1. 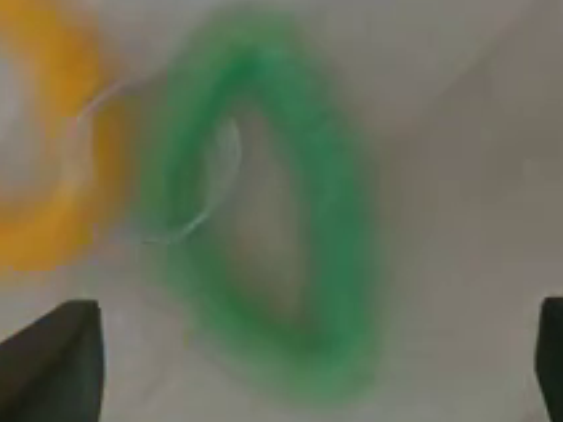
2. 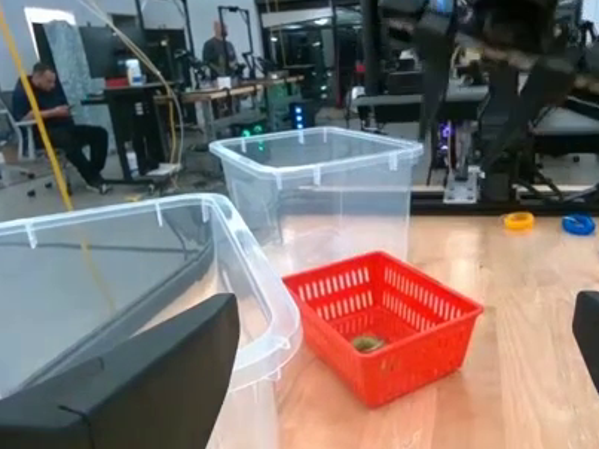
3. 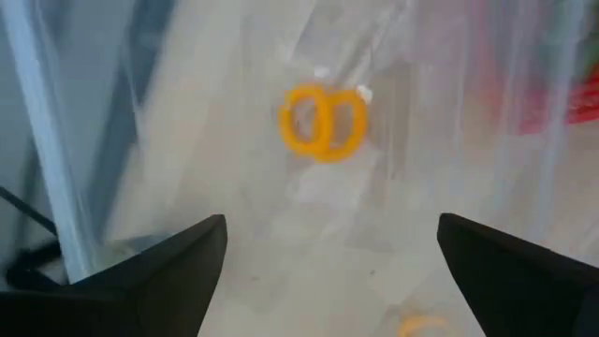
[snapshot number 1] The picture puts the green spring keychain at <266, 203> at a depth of 131 mm.
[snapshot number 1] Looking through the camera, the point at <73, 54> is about 126 mm away.
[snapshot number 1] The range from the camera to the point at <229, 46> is 125 mm.
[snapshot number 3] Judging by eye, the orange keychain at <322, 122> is 237 mm from the camera.
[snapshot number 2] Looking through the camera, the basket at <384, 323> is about 438 mm away.
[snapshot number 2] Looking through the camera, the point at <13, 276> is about 357 mm away.
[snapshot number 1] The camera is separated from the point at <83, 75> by 127 mm.
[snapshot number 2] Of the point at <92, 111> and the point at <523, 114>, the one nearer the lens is the point at <523, 114>.
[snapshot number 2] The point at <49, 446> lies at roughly 56 mm from the camera.
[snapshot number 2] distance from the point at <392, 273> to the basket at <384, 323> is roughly 46 mm
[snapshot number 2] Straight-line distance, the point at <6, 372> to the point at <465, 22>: 411 mm.
